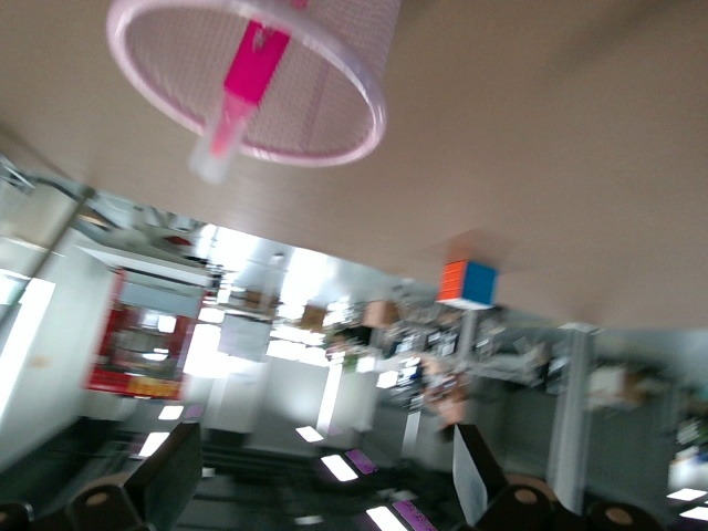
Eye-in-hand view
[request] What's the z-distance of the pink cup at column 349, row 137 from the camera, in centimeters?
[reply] 18 cm
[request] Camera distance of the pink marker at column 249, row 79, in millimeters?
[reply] 157 mm
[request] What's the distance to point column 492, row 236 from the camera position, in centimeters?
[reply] 53 cm
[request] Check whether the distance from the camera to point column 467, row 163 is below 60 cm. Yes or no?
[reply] yes
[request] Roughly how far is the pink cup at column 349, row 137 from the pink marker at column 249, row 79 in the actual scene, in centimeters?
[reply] 5 cm
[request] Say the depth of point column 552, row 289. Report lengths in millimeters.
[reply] 724 mm
